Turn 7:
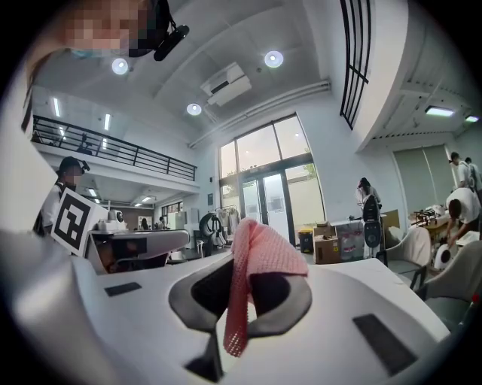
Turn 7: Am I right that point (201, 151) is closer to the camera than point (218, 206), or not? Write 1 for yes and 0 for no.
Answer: 0
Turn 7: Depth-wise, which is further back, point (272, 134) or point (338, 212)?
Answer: point (272, 134)
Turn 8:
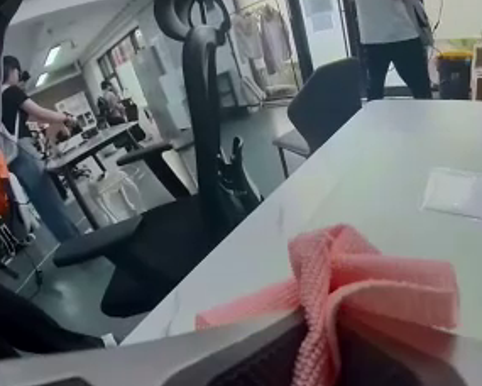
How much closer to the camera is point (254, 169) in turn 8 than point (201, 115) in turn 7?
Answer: 1.87 metres
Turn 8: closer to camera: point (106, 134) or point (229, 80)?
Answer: point (106, 134)
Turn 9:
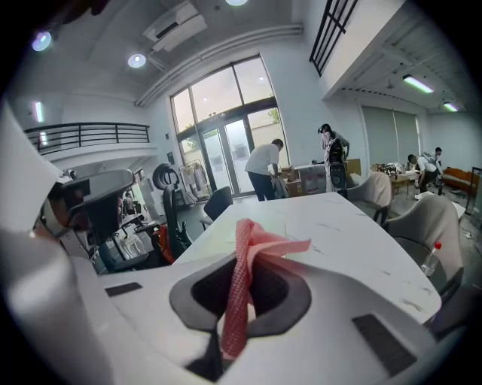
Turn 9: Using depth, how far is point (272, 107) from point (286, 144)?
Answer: 1.19 metres
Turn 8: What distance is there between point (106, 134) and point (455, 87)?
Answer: 3.34 metres
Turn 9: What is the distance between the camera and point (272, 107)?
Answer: 2.74 metres
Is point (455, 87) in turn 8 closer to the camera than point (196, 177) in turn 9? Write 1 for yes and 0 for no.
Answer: 1
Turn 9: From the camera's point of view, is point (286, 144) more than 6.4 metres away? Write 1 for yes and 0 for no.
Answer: 0
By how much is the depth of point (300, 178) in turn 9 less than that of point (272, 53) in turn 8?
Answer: 0.69 metres
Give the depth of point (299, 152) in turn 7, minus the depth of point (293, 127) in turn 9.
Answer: 0.77 metres
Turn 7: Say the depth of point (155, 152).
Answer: 3.46 metres
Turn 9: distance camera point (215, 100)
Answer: 3.03 metres
